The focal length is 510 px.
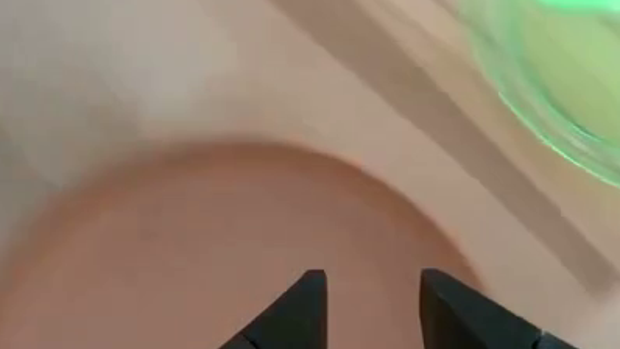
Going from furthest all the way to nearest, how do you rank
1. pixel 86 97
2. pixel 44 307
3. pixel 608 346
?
pixel 86 97
pixel 44 307
pixel 608 346

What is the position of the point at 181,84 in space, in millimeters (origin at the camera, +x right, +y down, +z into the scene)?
(-51, -35, 205)

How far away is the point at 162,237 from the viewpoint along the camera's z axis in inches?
7.48

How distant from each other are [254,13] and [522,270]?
0.144 meters

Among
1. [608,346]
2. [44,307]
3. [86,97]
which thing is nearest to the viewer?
[608,346]

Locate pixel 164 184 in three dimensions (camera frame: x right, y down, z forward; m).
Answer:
(-0.055, 0.004, 0.195)

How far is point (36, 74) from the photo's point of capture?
213mm

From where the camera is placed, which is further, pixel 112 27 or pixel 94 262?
pixel 112 27

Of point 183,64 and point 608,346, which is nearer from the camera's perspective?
point 608,346

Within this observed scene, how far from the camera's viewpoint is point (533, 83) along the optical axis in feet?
0.627

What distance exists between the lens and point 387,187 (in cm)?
18.6

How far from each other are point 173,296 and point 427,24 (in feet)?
0.468

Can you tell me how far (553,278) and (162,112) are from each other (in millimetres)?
159

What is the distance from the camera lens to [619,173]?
179 millimetres

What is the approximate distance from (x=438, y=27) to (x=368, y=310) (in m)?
0.113

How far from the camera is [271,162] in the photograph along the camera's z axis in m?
0.193

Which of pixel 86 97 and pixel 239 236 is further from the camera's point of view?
pixel 86 97

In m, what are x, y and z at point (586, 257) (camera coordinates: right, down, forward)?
(0.098, 0.029, 0.173)

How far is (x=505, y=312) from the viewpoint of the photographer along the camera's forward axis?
0.265 ft

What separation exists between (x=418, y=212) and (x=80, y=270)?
0.416ft

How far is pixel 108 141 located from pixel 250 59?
6.4 centimetres

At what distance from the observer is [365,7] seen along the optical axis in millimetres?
206

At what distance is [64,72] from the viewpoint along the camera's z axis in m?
0.212
